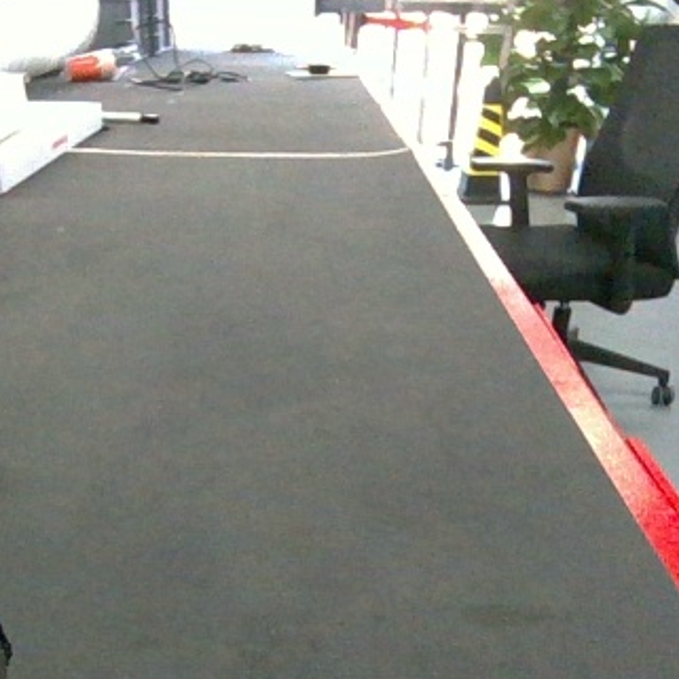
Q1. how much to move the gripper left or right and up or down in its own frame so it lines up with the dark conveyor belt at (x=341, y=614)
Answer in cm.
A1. Move 2.4cm to the right and 21.4cm down.

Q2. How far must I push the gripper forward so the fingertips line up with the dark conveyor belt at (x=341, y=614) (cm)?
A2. It's 26.1cm.

